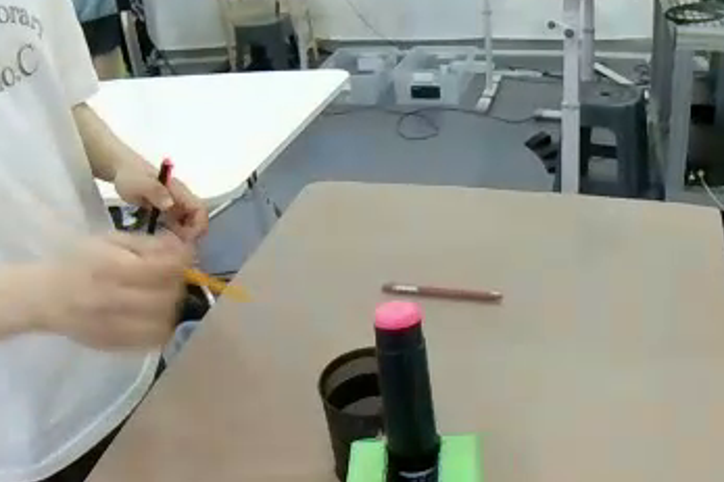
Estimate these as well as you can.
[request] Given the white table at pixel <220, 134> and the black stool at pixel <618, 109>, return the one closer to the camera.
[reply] The white table.
